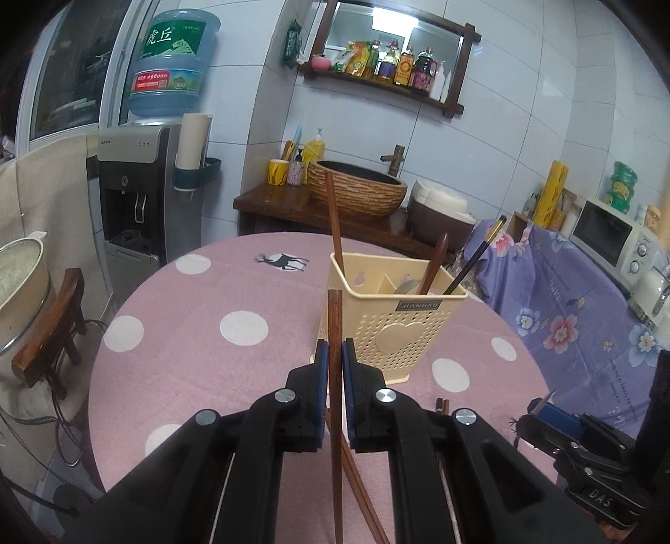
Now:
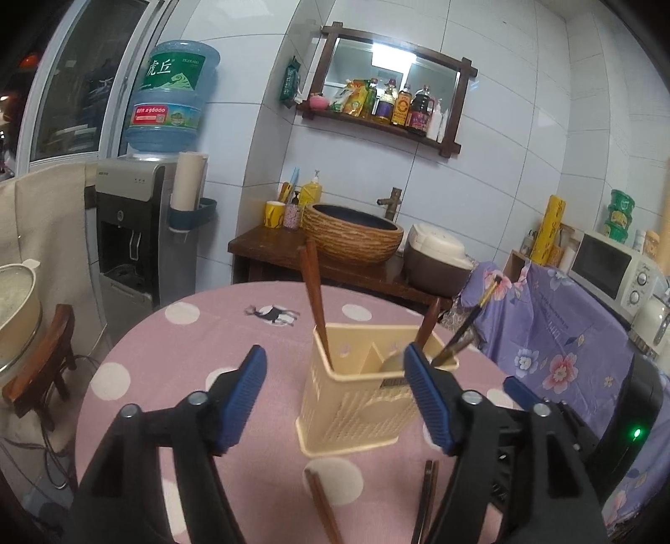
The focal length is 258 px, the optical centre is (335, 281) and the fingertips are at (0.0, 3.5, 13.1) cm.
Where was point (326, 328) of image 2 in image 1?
[343, 256]
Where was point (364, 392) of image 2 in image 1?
[381, 315]
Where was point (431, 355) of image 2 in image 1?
[440, 289]
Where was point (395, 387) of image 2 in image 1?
[409, 313]
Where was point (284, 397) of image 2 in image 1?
[298, 336]
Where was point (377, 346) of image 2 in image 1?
[389, 277]
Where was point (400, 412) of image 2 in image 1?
[414, 342]
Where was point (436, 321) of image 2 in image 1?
[441, 264]
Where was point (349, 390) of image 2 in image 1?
[367, 311]
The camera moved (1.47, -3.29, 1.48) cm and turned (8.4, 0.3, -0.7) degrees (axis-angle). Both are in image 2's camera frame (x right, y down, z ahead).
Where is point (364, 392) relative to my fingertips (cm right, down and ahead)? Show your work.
Same point in image 1: (381, 315)
Lens distortion: too large to triangulate
Depth ~ 20.4 cm
Right of the camera ~ 2.5 cm
Down from the camera ~ 9.5 cm
From the fingertips = (right, down, depth) - fingertips = (2.5, 9.5, 20.4) - (0.0, 3.5, 13.1) = (2.5, 6.0, 7.3) cm
Between the fingers? no
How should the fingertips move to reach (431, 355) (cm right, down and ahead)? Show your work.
Same point in image 1: (440, 289)
Lens distortion: too large to triangulate
Depth ~ 26.5 cm
Right of the camera ~ 10.7 cm
Down from the camera ~ 8.3 cm
From the fingertips = (right, down, depth) - fingertips = (10.7, 8.3, 26.5) - (0.0, 3.5, 13.1) = (10.7, 4.8, 13.4) cm
Between the fingers? no
